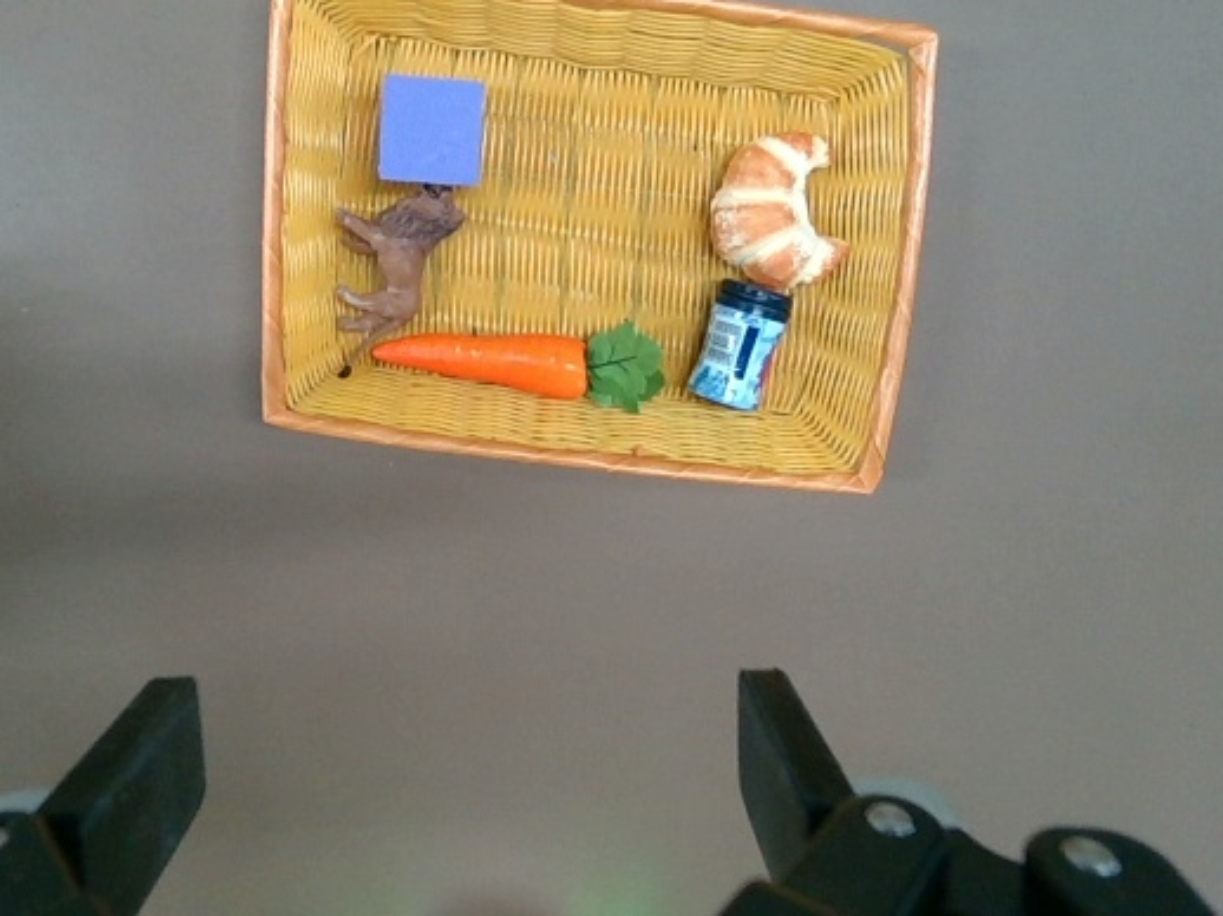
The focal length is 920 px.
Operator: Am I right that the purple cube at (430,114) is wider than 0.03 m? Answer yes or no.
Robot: Yes.
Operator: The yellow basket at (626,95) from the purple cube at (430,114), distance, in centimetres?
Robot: Approximately 13.5 cm.
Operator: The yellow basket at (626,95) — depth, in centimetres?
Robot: Approximately 58.7 cm.
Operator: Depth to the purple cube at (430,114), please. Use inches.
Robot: Approximately 20.9 in.
